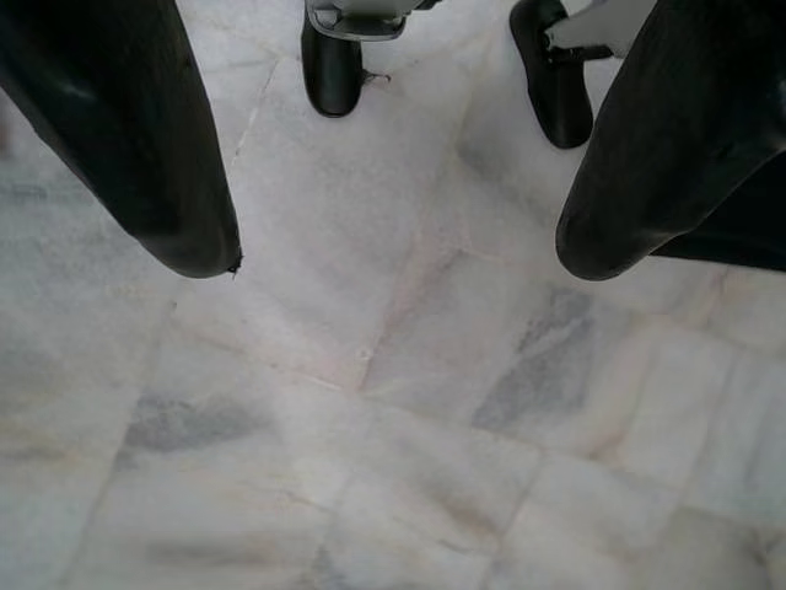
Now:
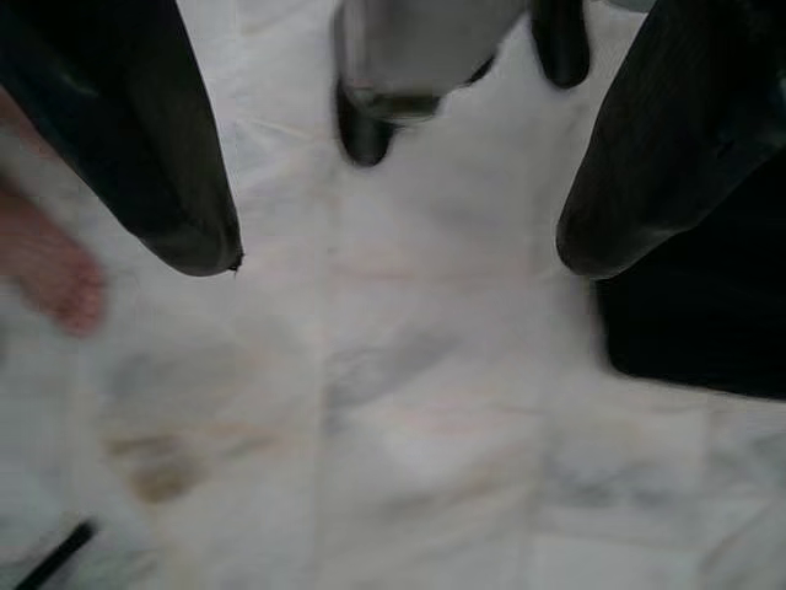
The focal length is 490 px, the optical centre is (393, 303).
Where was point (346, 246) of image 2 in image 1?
[190, 306]
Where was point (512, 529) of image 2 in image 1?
out of view
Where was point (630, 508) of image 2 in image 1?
out of view
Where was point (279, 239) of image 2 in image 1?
[127, 278]
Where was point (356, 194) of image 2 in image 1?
hidden
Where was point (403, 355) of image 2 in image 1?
[213, 421]
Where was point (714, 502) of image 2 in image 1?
out of view
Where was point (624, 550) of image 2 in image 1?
out of view
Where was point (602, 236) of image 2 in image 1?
on the gripper
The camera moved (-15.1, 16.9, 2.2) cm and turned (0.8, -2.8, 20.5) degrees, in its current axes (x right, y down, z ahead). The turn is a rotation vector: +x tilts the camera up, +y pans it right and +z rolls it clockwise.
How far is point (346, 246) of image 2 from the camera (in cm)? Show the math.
Same point in image 1: (190, 306)
Lens distortion: small
Corrected for the turn = (190, 306) rotated by (-0.8, 2.8, -20.5) degrees = (232, 378)
Parallax in y = 378 - 246 = 132 px
Pixels from centre = 378 - 303 = 75 px
Depth = (focal length * move down - pixels from centre * move ahead) / parallax = (490 * 16.9 - 75 * 2.2) / 132 = (8281 - 165) / 132 = 8116 / 132 = 61.5 cm
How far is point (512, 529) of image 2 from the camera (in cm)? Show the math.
Same point in image 1: out of view, so can't triangulate
Estimated depth ≈ 73.2 cm
